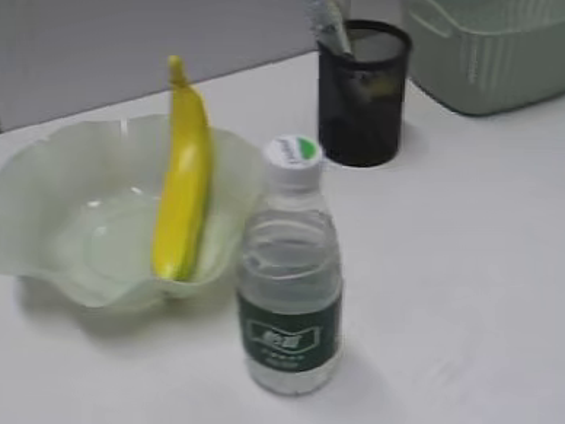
Q1. The plate seen at (x=35, y=220) is how far from the bottle seen at (x=291, y=270)? Use a full sentence.
A1. From the bottle seen at (x=291, y=270) to the plate seen at (x=35, y=220) it is 25.0 centimeters.

Q2. Would the bottle seen at (x=291, y=270) make it through a 10 centimeters-wide passage? (yes/no)
A2. yes

Q3. Which is further off, the plate seen at (x=35, y=220) or the bottle seen at (x=291, y=270)? Use a full sentence.
A3. Measured from the camera, the farther of the plate seen at (x=35, y=220) and the bottle seen at (x=291, y=270) is the plate.

